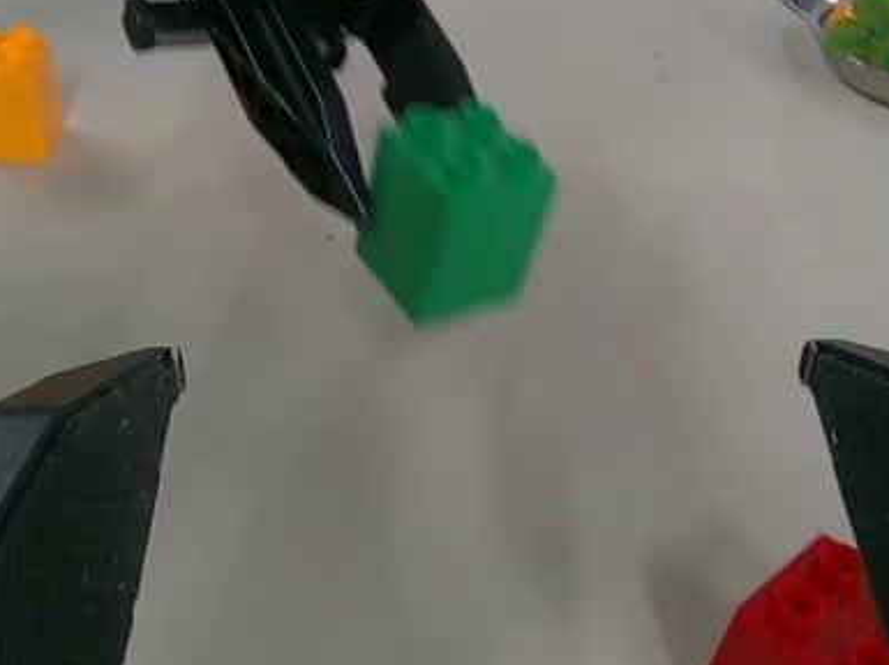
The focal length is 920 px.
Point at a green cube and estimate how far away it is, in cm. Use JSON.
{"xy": [460, 190], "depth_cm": 20.0}
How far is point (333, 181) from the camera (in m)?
0.23
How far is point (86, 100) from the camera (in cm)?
38.4
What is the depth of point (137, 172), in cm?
34.6
